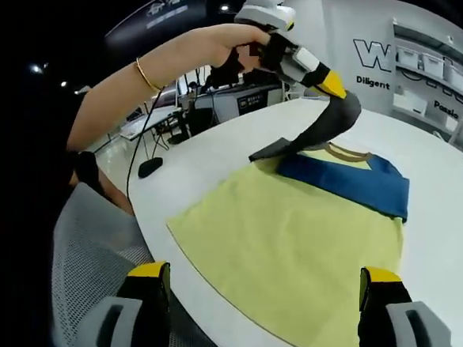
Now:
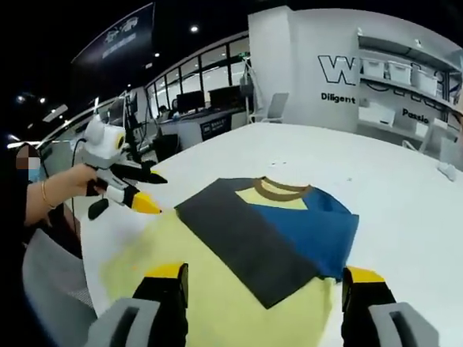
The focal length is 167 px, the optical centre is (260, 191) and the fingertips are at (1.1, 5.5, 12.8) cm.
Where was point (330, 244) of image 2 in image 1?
[393, 196]
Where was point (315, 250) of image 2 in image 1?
[383, 199]
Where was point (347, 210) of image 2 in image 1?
[400, 175]
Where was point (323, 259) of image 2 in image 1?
[390, 205]
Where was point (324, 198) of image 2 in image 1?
[384, 164]
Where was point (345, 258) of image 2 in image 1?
[405, 207]
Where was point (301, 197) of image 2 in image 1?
[365, 160]
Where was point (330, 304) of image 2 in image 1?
[402, 238]
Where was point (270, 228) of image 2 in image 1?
[346, 179]
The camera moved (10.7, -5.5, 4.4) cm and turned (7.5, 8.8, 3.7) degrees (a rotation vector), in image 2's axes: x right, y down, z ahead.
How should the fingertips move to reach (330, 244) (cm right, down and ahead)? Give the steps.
Match in image 1: (393, 196)
Lens distortion: too large to triangulate
Estimated depth ≈ 23.5 cm
Right of the camera ≈ 10.9 cm
Down from the camera ≈ 8.3 cm
Offset = (right, down, depth) − fingertips = (10.9, 8.3, 23.5) − (1.1, 5.5, 12.8) = (9.8, 2.8, 10.7) cm
Between the fingers? no
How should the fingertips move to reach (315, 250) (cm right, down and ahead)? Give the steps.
Match in image 1: (383, 199)
Lens distortion: too large to triangulate
Estimated depth ≈ 23.1 cm
Right of the camera ≈ 8.2 cm
Down from the camera ≈ 9.0 cm
Offset = (right, down, depth) − fingertips = (8.2, 9.0, 23.1) − (1.1, 5.5, 12.8) = (7.1, 3.5, 10.3) cm
Between the fingers? no
